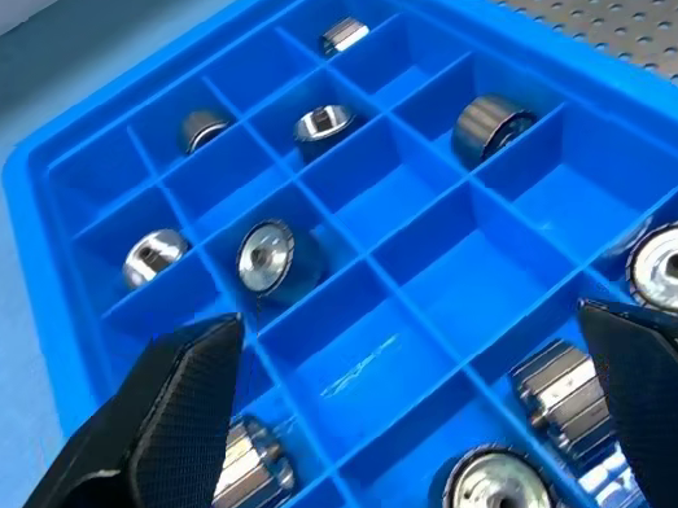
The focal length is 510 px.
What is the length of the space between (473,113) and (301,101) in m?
0.096

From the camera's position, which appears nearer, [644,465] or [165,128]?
[644,465]

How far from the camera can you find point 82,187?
28.7 centimetres

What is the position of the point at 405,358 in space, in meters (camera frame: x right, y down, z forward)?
(0.027, 0.042, 0.205)

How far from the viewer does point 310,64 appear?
0.282 metres

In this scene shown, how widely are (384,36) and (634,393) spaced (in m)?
0.239

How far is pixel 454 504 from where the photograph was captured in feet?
0.480

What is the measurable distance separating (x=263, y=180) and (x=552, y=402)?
188 millimetres

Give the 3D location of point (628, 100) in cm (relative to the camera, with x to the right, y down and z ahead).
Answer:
(10.3, -5.5, 17.6)

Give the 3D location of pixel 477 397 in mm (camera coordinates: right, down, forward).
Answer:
(50, 51, 181)

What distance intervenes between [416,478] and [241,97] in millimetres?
228

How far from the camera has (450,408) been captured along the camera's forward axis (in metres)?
0.178

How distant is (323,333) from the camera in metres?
0.214

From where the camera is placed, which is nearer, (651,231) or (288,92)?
(651,231)

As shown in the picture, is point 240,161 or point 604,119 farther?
point 240,161

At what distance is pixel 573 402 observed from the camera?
0.145 metres

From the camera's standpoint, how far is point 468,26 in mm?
232

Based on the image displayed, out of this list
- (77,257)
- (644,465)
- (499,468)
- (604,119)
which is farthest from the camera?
(77,257)

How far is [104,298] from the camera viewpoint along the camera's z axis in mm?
232

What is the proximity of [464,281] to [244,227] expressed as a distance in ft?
0.331

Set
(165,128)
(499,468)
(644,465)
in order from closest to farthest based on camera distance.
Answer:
(644,465) → (499,468) → (165,128)

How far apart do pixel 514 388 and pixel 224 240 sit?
0.451 ft

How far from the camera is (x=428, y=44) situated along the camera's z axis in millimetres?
267
